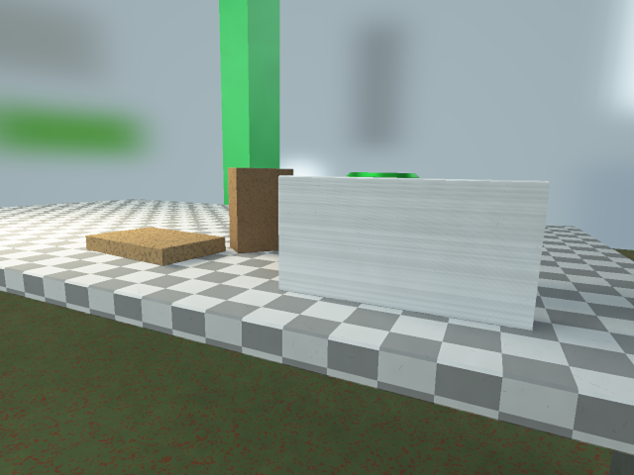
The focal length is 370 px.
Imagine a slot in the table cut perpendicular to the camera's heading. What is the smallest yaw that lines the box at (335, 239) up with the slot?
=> 24 deg
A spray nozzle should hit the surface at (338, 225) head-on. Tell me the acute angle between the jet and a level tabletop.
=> 0 deg
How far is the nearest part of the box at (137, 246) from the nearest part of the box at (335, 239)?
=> 6 in
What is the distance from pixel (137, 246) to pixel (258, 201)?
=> 6 in
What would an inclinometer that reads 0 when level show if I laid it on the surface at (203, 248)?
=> 90 deg
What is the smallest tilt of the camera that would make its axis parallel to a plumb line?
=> 80 deg
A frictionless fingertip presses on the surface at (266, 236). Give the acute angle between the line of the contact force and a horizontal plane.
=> 0 deg
